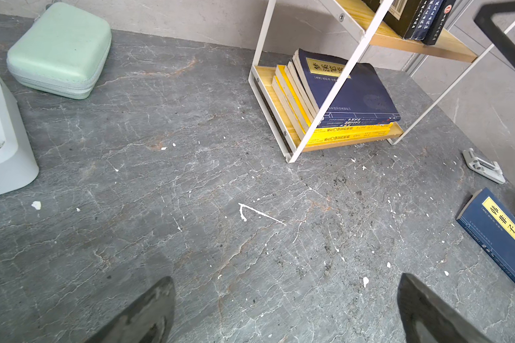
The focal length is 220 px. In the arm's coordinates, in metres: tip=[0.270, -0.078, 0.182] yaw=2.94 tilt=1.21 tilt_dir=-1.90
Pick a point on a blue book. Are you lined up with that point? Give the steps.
Blue book: pixel (362, 105)
Where the gripper would land, going straight down: (231, 340)
Offset right in the picture: about 0.165 m
Offset up in the picture: about 0.300 m
Picture right, in the arm's axes = (cos(yaw), sin(yaw)) = (cos(2.94), sin(2.94)) = (-0.980, 0.200)
Picture up, in the arm's axes = (-sin(yaw), cos(yaw)) = (-0.200, -0.980)
Move = offset right * picture right + offset up * picture up = 0.165 * (-0.980, 0.200) + 0.300 * (-0.200, -0.980) = (-0.222, -0.261) m
Target = tip + move = (0.270, -0.078) + (-0.222, -0.261) = (0.048, -0.339) m
Distance to move = sqrt((-0.222)^2 + (-0.261)^2) = 0.343 m
Lined up (within 0.02 m)? 0.343 >= 0.02, so no
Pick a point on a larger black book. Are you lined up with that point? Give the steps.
Larger black book: pixel (405, 13)
Where the gripper would land, going straight down: (231, 340)
Offset right in the picture: about 0.120 m
Offset up in the picture: about 0.252 m
Picture right, in the arm's axes = (cos(yaw), sin(yaw)) = (cos(2.94), sin(2.94)) = (-0.980, 0.200)
Picture up, in the arm's axes = (-sin(yaw), cos(yaw)) = (-0.200, -0.980)
Move = offset right * picture right + offset up * picture up = 0.120 * (-0.980, 0.200) + 0.252 * (-0.200, -0.980) = (-0.168, -0.223) m
Target = tip + move = (0.270, -0.078) + (-0.168, -0.223) = (0.102, -0.301) m
Distance to move = sqrt((-0.168)^2 + (-0.223)^2) = 0.279 m
Lined up (within 0.02 m)? 0.279 >= 0.02, so no
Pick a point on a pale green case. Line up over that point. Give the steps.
Pale green case: pixel (57, 56)
Where the gripper would land, going straight down: (231, 340)
Offset right in the picture: about -0.261 m
Offset up in the picture: about 0.255 m
Picture right, in the arm's axes = (cos(yaw), sin(yaw)) = (cos(2.94), sin(2.94)) = (-0.980, 0.200)
Picture up, in the arm's axes = (-sin(yaw), cos(yaw)) = (-0.200, -0.980)
Move = offset right * picture right + offset up * picture up = -0.261 * (-0.980, 0.200) + 0.255 * (-0.200, -0.980) = (0.205, -0.302) m
Target = tip + move = (0.270, -0.078) + (0.205, -0.302) = (0.475, -0.380) m
Distance to move = sqrt(0.205^2 + (-0.302)^2) = 0.365 m
Lined up before moving (within 0.02 m)? 0.365 >= 0.02, so no
